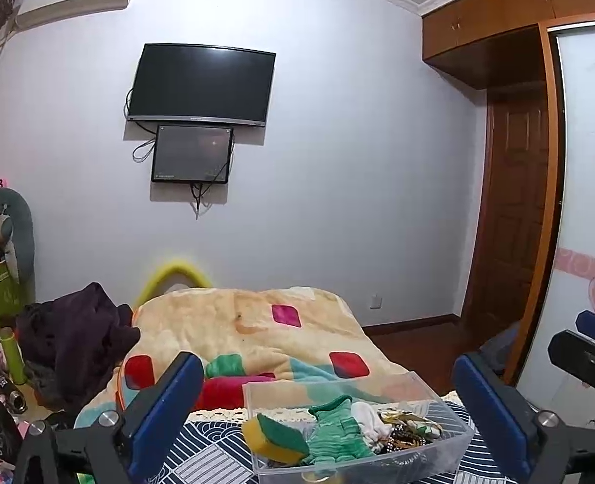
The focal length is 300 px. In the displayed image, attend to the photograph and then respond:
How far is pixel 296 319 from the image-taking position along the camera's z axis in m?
0.885

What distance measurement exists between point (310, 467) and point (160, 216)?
148.3 centimetres

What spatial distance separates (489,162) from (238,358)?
7.571 ft

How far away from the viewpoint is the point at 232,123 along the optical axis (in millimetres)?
1445

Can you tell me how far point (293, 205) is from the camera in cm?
170.1

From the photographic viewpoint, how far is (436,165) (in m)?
1.988

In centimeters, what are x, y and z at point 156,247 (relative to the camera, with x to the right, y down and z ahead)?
(-75.1, 1.5, 148.8)

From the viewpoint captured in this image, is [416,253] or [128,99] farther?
[416,253]

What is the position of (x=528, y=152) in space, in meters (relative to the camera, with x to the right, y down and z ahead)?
(1.613, -0.691, 1.624)

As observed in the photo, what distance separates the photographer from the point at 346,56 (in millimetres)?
1624

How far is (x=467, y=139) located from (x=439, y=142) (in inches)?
13.27

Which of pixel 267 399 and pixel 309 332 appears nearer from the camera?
pixel 267 399

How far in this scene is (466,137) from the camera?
2.048 meters

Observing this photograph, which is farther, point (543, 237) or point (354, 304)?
point (354, 304)

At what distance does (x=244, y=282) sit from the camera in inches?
66.36

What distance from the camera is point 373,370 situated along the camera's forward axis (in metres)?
0.674

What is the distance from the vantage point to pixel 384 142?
71.50 inches

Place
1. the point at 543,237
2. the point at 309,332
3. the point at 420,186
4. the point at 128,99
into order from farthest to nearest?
the point at 420,186
the point at 128,99
the point at 543,237
the point at 309,332

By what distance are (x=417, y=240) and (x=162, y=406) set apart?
2162 mm

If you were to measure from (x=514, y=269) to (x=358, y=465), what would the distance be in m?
2.104

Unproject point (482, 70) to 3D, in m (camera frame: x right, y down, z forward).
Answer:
(1.292, -1.310, 1.643)

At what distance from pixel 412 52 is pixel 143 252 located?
2.174 meters

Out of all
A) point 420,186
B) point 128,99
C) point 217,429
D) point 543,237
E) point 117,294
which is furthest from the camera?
point 420,186
